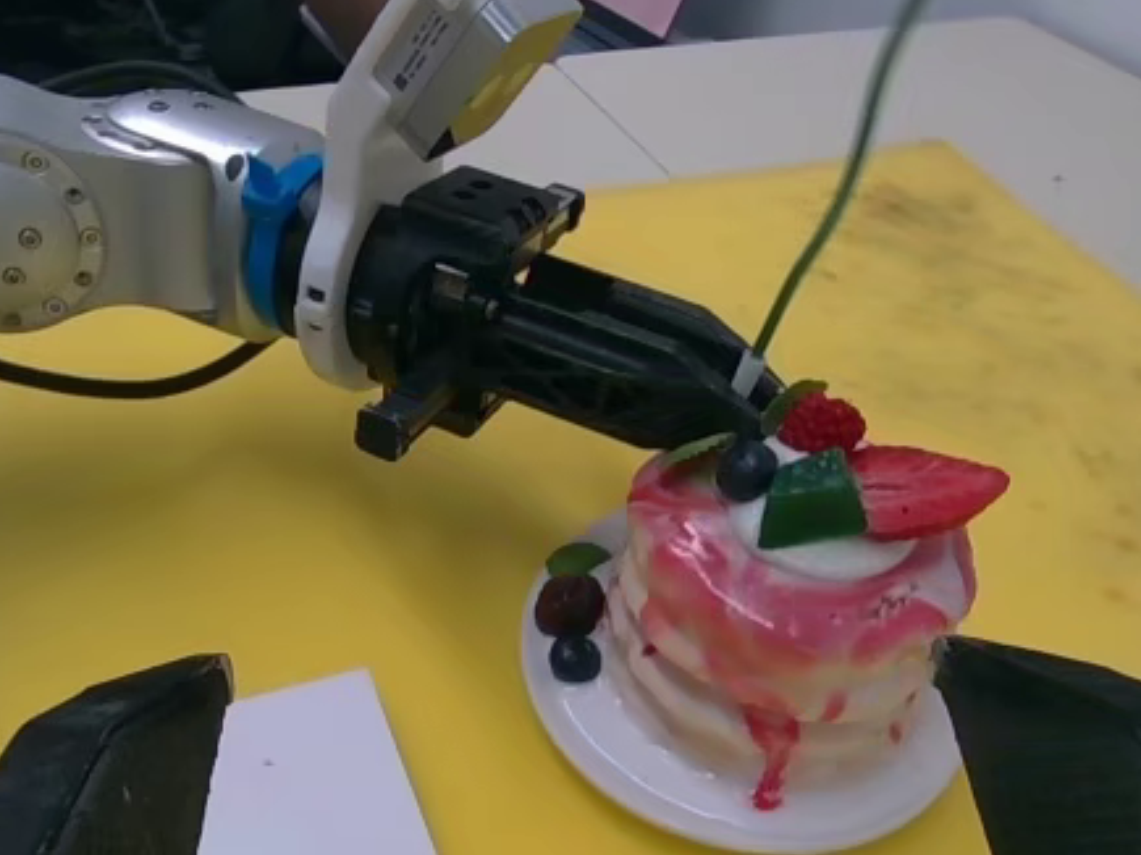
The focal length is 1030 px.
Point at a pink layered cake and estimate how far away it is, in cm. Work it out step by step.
Pixel: (796, 565)
Opposite edges: (703, 763), (860, 414)
Size in the image = √((860 - 703)² + (763 - 414)²) = 383 px
True size ≈ 9.0 cm
Depth = focal length × true size / size in the image = 1030 × 9.0 / 383 = 24.2 cm
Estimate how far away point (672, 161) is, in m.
0.56
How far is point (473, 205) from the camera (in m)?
0.27
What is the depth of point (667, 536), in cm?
23.5
